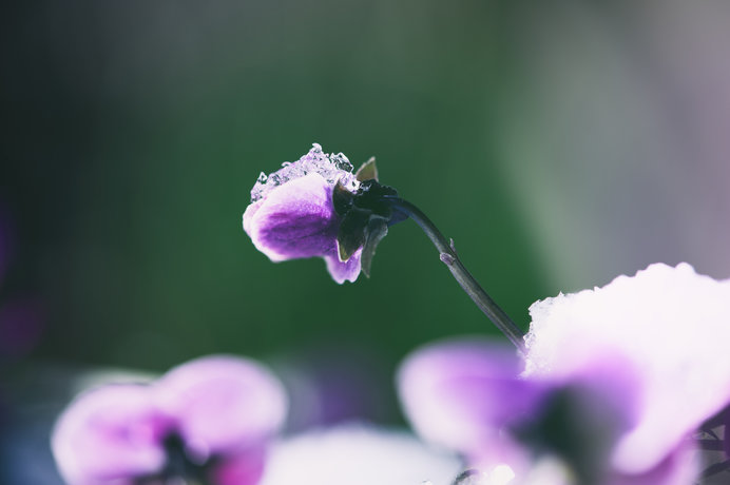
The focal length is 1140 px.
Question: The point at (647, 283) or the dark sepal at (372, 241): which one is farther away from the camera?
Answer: the dark sepal at (372, 241)

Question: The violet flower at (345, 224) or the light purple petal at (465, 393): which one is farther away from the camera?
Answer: the violet flower

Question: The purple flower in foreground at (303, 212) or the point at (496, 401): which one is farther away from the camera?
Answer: the purple flower in foreground at (303, 212)

